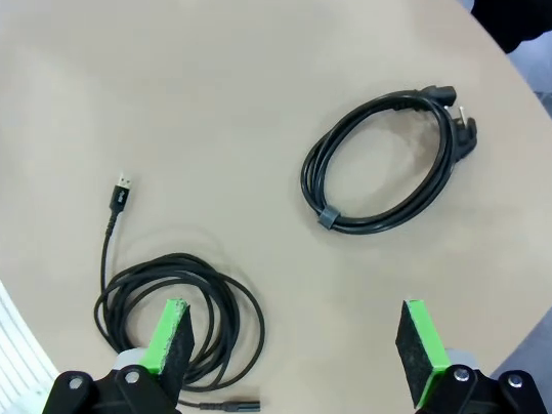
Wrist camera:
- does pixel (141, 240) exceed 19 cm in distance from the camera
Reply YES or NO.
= YES.
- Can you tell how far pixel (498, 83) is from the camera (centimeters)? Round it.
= 34
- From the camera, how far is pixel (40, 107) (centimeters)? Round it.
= 33
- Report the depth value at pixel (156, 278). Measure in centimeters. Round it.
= 30
